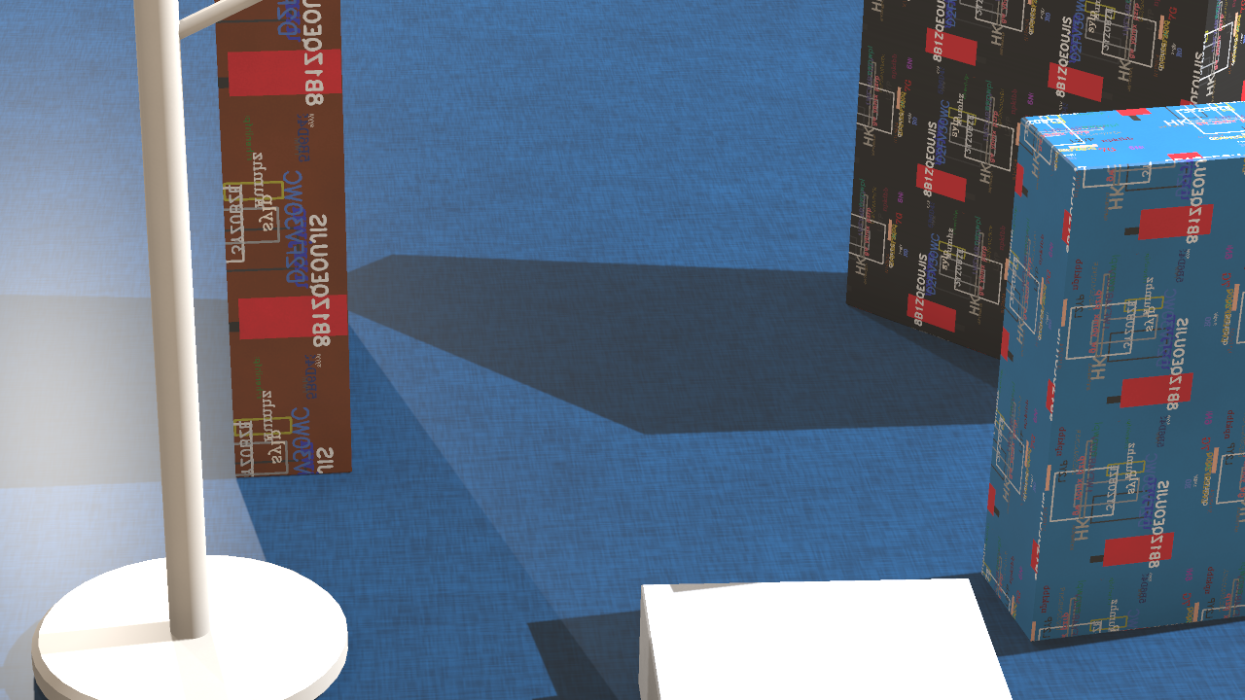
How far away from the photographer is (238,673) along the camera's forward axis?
112.3cm

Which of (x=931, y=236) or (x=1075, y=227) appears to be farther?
(x=931, y=236)

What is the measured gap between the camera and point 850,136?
1717mm

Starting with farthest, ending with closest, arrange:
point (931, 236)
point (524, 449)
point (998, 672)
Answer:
1. point (931, 236)
2. point (524, 449)
3. point (998, 672)

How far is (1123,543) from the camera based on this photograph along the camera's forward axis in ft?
3.848

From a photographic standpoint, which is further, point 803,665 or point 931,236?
point 931,236

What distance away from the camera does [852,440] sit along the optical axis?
1.348 meters

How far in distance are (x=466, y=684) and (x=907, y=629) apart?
18.4 centimetres

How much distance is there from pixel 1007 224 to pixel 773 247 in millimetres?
191

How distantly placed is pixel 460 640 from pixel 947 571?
222 millimetres

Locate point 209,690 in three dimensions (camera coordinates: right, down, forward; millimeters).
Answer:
(-164, 136, 1111)

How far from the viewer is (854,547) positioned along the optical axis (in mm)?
1254

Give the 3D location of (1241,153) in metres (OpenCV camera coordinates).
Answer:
(0.246, -0.078, 1.109)

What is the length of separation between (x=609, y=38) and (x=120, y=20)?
1.087 ft

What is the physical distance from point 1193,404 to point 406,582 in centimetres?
34.6

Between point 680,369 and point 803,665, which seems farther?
point 680,369

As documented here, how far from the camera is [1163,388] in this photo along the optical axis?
1.144 metres

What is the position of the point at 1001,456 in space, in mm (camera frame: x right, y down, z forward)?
(163, 46, 1197)

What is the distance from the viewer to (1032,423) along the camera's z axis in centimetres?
115.9

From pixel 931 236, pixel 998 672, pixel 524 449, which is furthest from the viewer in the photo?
pixel 931 236

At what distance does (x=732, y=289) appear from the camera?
4.944 feet

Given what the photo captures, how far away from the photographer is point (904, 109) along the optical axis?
1.423 metres

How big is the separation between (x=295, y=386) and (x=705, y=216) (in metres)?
0.382
